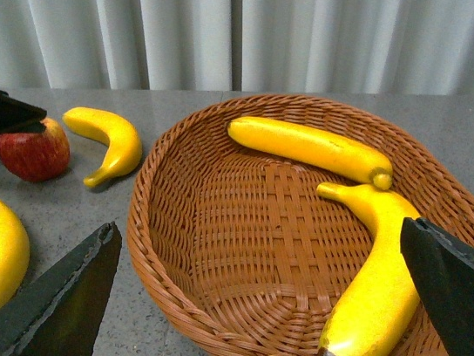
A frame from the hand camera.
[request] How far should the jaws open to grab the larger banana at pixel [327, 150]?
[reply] 3.7 centimetres
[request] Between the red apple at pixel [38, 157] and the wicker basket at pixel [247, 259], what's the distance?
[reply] 24.5 centimetres
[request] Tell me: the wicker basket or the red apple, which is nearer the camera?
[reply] The wicker basket
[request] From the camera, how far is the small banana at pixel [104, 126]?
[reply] 44.5 centimetres
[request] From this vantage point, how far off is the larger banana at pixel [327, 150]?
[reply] 35.9 centimetres
